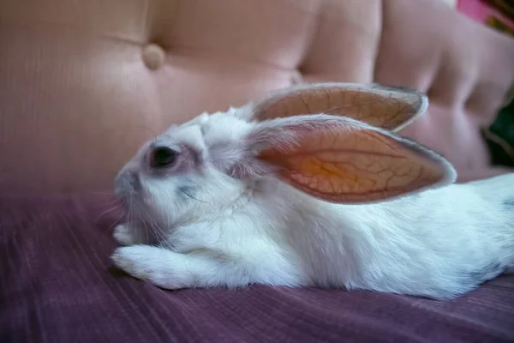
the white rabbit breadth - 10.2 cm.
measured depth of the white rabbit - 36.0 cm.
